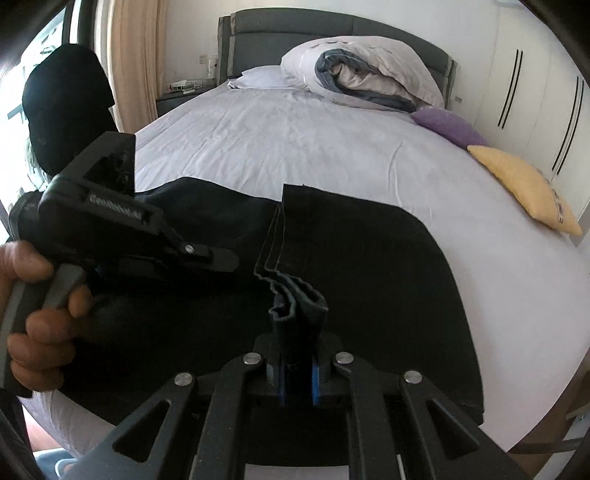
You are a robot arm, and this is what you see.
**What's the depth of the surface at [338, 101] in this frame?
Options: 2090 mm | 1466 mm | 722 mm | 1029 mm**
722 mm

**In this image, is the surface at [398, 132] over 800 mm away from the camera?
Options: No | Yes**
No

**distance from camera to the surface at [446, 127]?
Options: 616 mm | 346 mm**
616 mm

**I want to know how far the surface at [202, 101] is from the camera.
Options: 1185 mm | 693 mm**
693 mm

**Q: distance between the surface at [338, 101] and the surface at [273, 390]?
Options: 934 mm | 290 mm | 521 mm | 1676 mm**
934 mm

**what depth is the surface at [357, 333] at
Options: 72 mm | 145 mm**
145 mm

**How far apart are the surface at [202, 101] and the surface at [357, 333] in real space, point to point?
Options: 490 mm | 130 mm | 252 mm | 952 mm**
952 mm

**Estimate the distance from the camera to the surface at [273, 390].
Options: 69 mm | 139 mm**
69 mm

